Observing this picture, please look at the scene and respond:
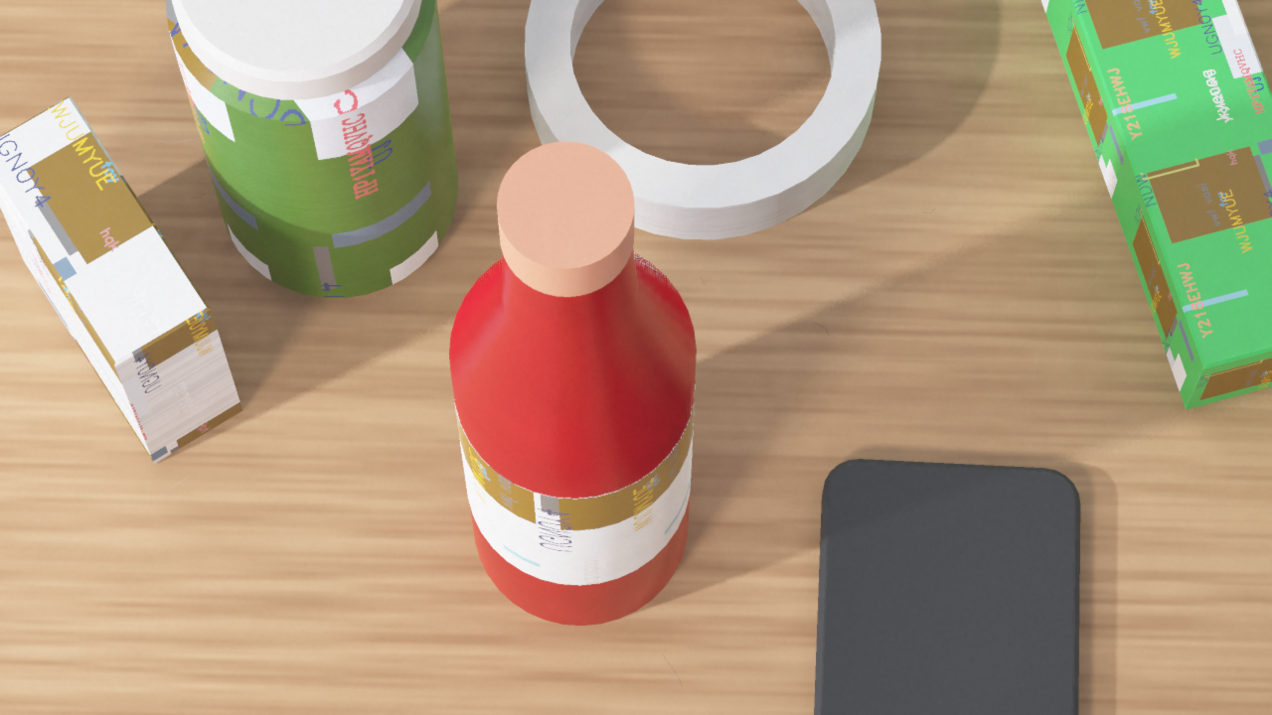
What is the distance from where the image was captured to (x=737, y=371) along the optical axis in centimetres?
100.7

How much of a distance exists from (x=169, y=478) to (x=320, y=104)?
15.2cm

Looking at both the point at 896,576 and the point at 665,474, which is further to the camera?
the point at 896,576

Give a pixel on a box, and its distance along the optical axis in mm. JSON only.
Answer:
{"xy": [114, 281], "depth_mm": 928}

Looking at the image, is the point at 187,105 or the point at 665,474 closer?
the point at 665,474

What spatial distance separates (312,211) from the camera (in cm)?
94.7

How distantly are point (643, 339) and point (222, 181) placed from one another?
0.179 meters

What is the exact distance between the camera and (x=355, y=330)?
1.011 m

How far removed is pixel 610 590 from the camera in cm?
95.3

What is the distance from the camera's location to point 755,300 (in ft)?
3.327

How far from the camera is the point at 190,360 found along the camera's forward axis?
3.110 feet

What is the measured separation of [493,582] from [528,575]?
0.040 metres

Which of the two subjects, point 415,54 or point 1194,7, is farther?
point 1194,7

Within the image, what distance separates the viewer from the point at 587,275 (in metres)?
0.775

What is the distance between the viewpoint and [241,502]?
993 mm

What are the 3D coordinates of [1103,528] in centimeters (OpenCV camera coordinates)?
(13.0, 4.8, 99.1)

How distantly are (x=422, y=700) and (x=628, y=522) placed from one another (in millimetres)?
105

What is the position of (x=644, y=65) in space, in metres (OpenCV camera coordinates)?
(0.002, -0.086, 1.039)
